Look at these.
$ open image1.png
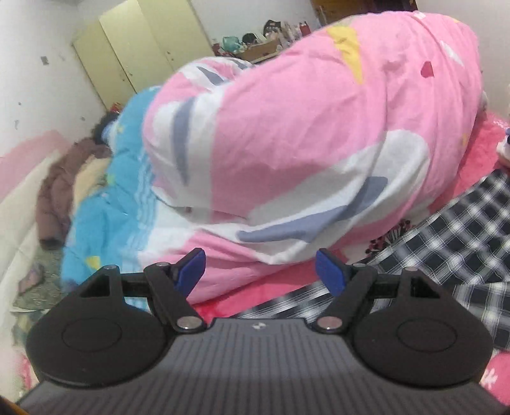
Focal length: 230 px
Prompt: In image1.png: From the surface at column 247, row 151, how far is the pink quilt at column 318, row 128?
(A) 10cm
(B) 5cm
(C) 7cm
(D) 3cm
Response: A

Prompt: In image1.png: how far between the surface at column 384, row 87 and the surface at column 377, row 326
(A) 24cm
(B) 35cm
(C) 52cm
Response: B

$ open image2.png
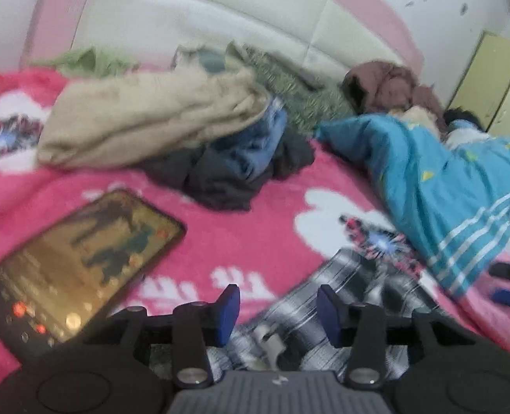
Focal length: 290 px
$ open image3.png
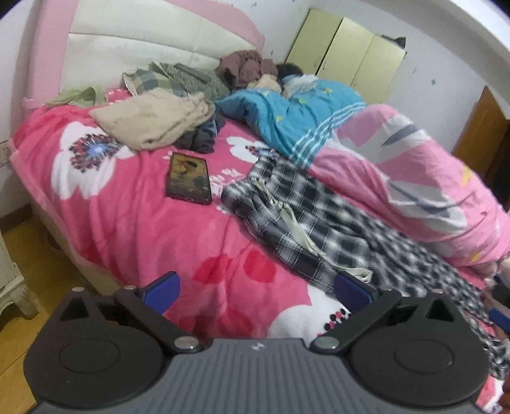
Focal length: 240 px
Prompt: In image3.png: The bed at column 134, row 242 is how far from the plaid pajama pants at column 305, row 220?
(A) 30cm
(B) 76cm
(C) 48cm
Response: A

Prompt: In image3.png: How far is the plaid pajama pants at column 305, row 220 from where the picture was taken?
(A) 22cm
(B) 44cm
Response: B

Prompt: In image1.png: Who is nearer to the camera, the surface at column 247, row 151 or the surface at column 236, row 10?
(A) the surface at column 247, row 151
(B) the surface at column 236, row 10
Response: A

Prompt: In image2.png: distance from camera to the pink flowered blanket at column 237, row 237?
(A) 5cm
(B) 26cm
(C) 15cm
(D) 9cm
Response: B

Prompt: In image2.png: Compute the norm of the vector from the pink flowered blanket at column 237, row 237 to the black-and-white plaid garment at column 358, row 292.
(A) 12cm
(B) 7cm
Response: A

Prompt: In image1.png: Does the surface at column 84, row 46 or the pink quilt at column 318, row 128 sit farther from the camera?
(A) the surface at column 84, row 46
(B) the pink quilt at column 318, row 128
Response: A

